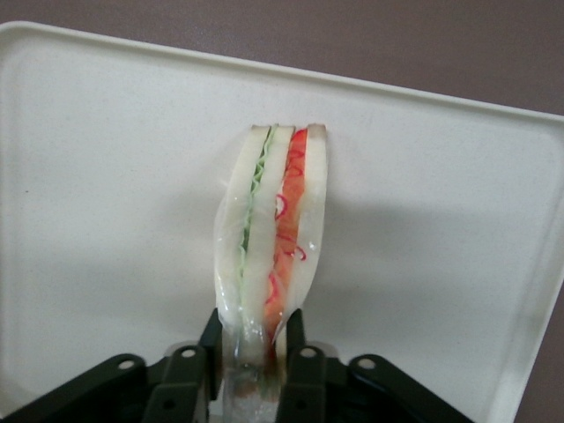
Operator: depth of the cream tray at (106, 176)
Measure in inches.
Robot: 8.5 inches from the camera.
Operator: Tell me by how much pixel (138, 219) is farther from the camera than the sandwich at (274, 229). Measure in inches.
Robot: Pixel (138, 219) is 3.0 inches farther back.
Operator: Figure out whether pixel (174, 53) or pixel (513, 300) is nearer the camera.
Robot: Pixel (174, 53) is nearer the lens.
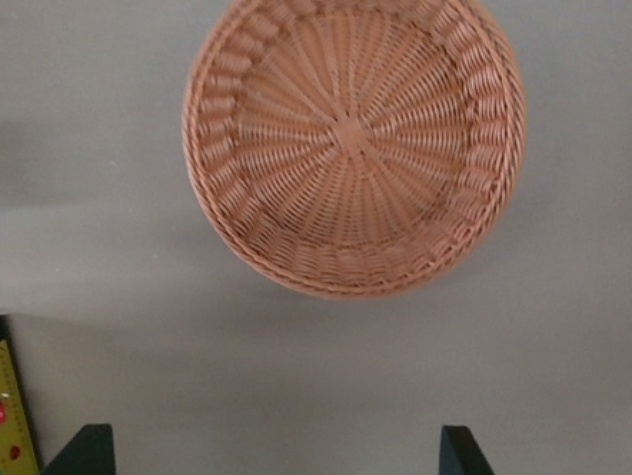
Operator: depth of the empty basket at (355, 120)
Measure in inches.
Robot: 20.3 inches from the camera.
